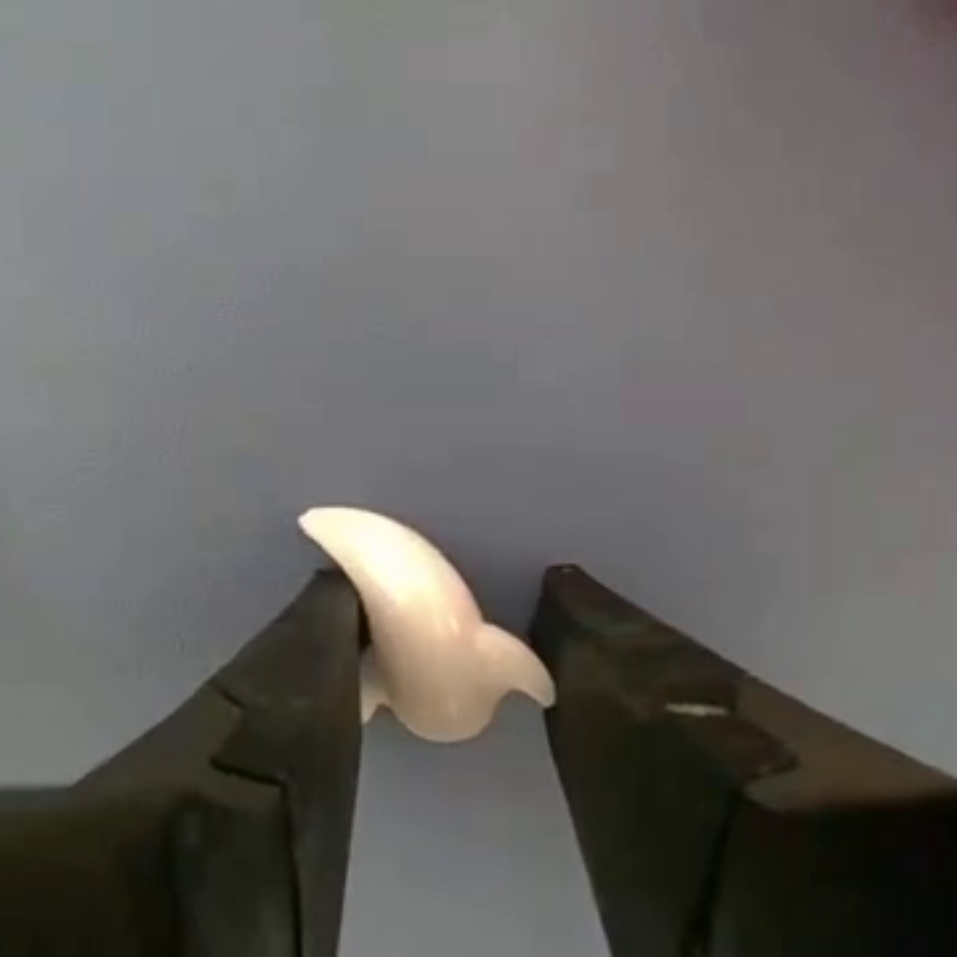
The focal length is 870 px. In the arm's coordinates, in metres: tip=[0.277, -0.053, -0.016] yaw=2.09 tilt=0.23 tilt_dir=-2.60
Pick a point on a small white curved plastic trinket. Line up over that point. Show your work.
Small white curved plastic trinket: pixel (445, 663)
Spot straight below the gripper: (444, 627)
Error right in the picture ~ -0.001 m
Error up in the picture ~ 0.000 m
Picture right, in the arm's axes = (cos(yaw), sin(yaw)) = (cos(2.09), sin(2.09)) = (-0.496, 0.868)
Picture up, in the arm's axes = (-sin(yaw), cos(yaw)) = (-0.868, -0.496)
Move = error right * picture right + error up * picture up = -0.001 * (-0.496, 0.868) + 0.000 * (-0.868, -0.496) = (0.000, -0.001) m
New position = tip + move = (0.277, -0.053) + (0.000, -0.001) = (0.277, -0.054) m
Distance to move = sqrt(0.000**2 + (-0.001)**2) = 0.001 m
Lined up already (within 0.02 m)? 0.001 < 0.02, so yes
